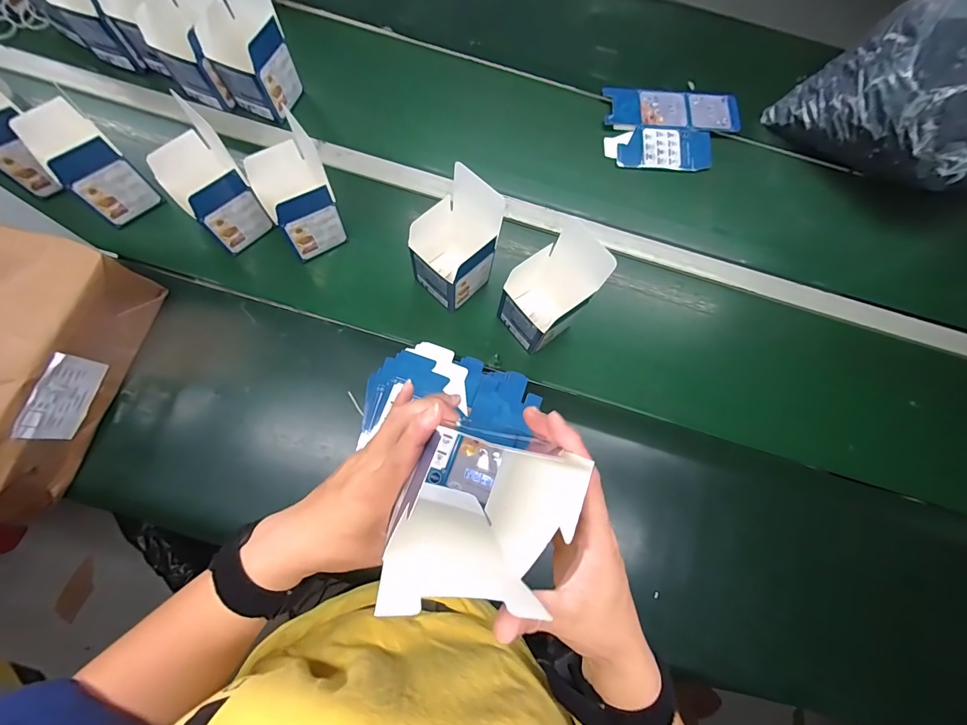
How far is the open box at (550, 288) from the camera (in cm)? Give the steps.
Edges: (508, 329), (598, 240)
Actual size ≈ 17.0 cm
Size in the image = √((598 - 508)² + (329 - 240)²) = 127 px
Focal length ≈ 410 px
Depth = focal length × actual size / size in the image = 410 × 17.0 / 127 = 54.9 cm
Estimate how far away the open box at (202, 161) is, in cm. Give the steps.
Edges: (170, 91), (272, 225)
Actual size ≈ 23.5 cm
Size in the image = √((272 - 170)² + (225 - 91)²) = 168 px
Depth = focal length × actual size / size in the image = 410 × 23.5 / 168 = 57.4 cm
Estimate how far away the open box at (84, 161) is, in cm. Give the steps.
Edges: (32, 107), (135, 218)
Actual size ≈ 21.0 cm
Size in the image = √((135 - 32)² + (218 - 107)²) = 151 px
Depth = focal length × actual size / size in the image = 410 × 21.0 / 151 = 57.0 cm
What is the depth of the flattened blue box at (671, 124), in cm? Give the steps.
Edges: (605, 121), (740, 129)
Actual size ≈ 23.5 cm
Size in the image = √((740 - 605)² + (129 - 121)²) = 135 px
Depth = focal length × actual size / size in the image = 410 × 23.5 / 135 = 71.4 cm
